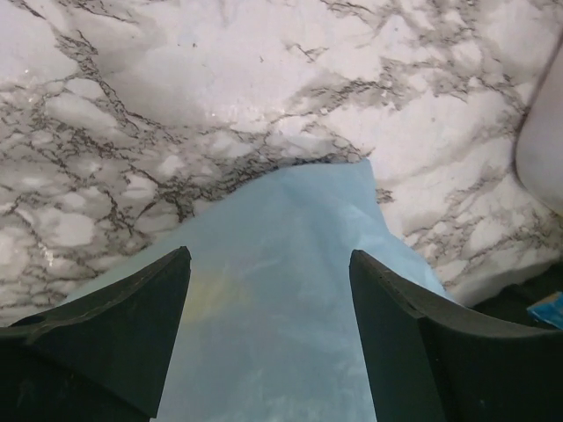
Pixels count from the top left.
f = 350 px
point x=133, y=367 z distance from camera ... 9 cm.
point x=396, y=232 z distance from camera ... 33 cm.
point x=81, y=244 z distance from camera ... 21 cm.
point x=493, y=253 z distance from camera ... 43 cm.
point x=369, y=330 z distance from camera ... 12 cm.
